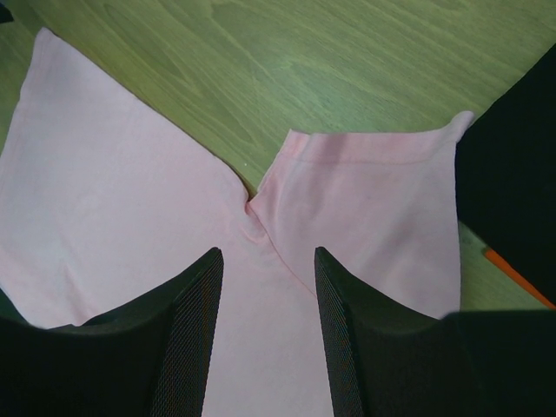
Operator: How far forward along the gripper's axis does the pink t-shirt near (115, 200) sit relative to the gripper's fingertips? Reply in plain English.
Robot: Looks like 0.169m.
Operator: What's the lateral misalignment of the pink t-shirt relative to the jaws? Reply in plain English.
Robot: Approximately 0.174m left.
